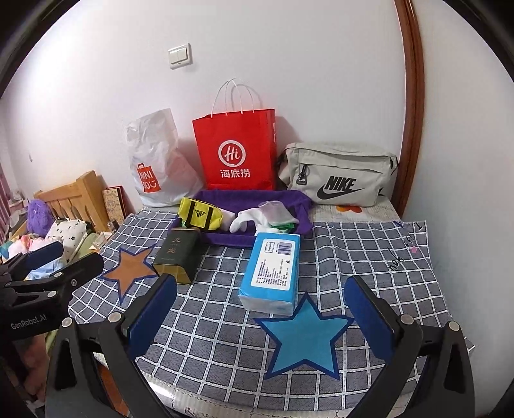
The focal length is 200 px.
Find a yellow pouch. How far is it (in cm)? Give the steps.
Location: (199, 213)
Edge pixels: (178, 210), (221, 221)
Apparent span = √((221 - 178)² + (221 - 210)²) = 44 px
Real span ≈ 10.9 cm
Distance = focal length × real span / apparent span = 200 × 10.9 / 44 = 49.5 cm
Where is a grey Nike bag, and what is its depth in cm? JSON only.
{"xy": [341, 173], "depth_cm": 52.8}
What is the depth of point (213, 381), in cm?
22.1
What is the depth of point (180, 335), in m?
0.289
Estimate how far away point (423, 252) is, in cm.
38.8
